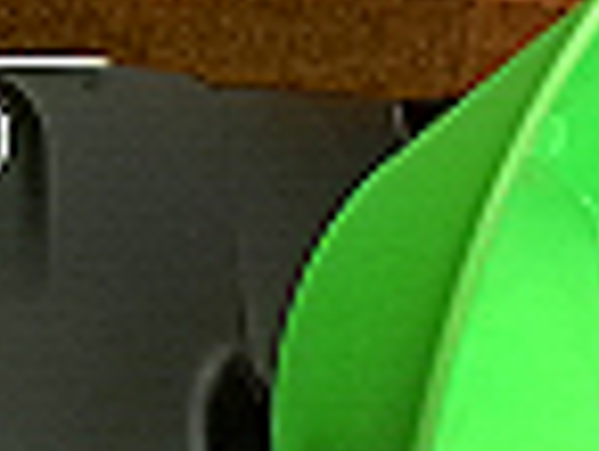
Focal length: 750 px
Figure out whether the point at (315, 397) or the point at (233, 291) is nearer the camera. point at (315, 397)
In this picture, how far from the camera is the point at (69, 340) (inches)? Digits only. 16.7
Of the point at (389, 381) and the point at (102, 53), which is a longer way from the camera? point at (102, 53)
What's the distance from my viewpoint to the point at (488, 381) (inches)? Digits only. 6.9
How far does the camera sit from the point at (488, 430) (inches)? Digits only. 6.9
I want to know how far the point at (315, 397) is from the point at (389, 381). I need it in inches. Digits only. 0.9
